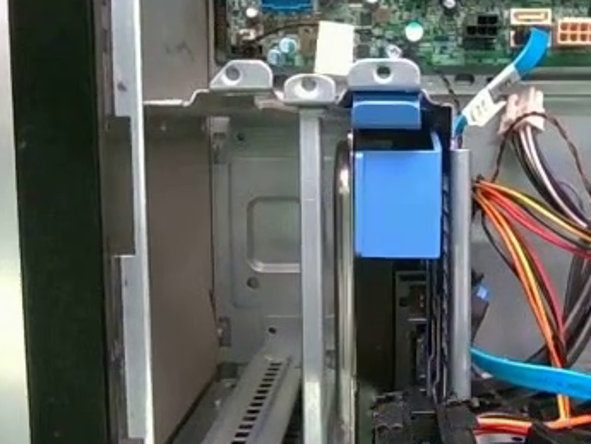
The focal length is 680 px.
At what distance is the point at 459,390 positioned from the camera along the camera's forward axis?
0.574 feet

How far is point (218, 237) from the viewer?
0.329 metres

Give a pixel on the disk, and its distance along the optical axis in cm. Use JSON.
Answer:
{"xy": [396, 211], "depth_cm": 16.3}

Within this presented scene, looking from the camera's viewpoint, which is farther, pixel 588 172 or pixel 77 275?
pixel 588 172

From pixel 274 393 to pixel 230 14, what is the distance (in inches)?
6.40

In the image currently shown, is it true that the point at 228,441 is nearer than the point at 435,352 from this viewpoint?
No

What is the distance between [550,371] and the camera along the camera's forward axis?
0.211m

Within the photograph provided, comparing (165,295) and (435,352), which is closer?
(435,352)

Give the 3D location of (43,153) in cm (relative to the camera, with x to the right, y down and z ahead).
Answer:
(-5.5, -1.5, 15.6)

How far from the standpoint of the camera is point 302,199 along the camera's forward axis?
0.557 ft

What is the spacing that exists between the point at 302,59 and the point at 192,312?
0.118m

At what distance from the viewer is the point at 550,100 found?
296 millimetres

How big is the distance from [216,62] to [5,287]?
15.6 centimetres

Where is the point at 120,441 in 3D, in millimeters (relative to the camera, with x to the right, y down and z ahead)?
(-41, 52, 168)

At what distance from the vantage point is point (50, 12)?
15.1cm

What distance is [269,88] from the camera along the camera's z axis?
16.3 centimetres

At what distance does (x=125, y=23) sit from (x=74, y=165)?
0.034 metres

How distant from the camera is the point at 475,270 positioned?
313 millimetres

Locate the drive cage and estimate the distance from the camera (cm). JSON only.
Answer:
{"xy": [269, 91], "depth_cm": 16.6}
